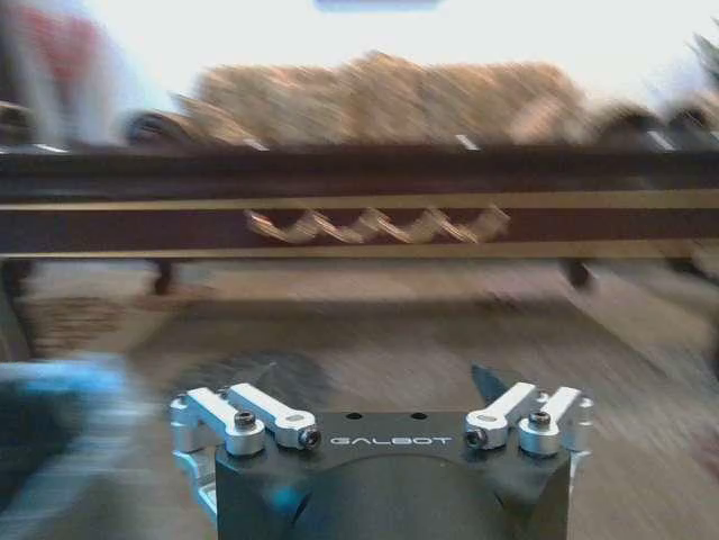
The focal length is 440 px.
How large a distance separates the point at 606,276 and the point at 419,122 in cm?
128.5

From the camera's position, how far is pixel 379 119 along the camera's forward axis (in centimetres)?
245.0

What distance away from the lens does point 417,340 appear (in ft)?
3.94

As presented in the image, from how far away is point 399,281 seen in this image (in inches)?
68.34

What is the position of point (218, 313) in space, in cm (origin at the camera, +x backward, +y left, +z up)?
(-142.6, 44.0, -13.2)

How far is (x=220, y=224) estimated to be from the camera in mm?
822

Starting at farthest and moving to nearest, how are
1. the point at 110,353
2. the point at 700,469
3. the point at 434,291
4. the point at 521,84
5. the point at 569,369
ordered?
the point at 521,84 → the point at 434,291 → the point at 110,353 → the point at 569,369 → the point at 700,469

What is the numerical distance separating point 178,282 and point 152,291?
14.7 centimetres

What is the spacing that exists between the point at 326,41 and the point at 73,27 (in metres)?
1.48

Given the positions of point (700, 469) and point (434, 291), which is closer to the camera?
point (700, 469)

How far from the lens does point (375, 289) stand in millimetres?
1644

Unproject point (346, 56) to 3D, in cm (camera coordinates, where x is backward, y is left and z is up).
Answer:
(-266.8, 4.6, 131.4)

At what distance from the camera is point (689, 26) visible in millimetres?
2597

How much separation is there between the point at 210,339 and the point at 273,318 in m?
0.21

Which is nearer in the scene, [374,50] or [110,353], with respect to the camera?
[110,353]

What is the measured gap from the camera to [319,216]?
81.5 cm

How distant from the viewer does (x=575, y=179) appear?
0.79 m

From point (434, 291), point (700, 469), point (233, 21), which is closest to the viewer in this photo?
point (700, 469)

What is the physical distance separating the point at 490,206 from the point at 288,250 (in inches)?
15.11

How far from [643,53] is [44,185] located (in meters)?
3.18

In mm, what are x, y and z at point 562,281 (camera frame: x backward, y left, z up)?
(-1704, -809, -35)

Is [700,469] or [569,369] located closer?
[700,469]

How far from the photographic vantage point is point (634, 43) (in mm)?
2625
